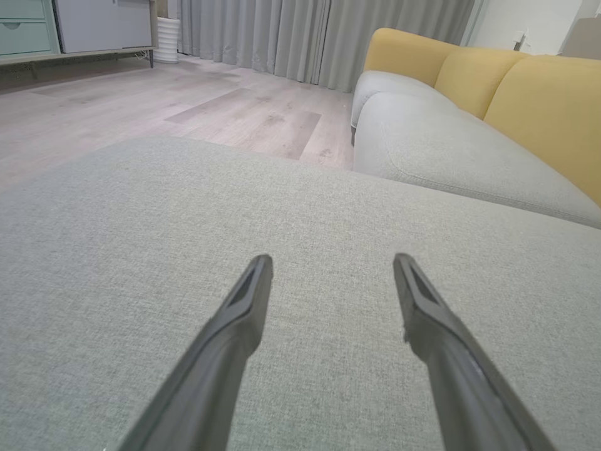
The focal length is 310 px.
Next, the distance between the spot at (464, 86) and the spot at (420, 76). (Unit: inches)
~31.3 in
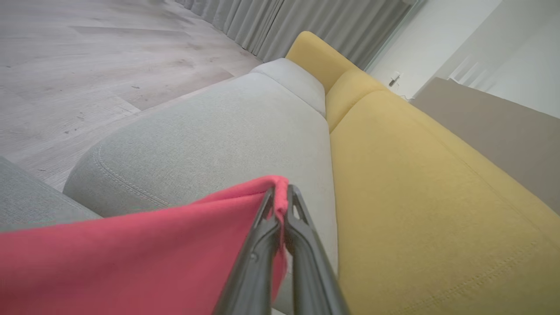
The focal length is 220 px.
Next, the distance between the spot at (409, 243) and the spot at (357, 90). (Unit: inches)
~46.9 in
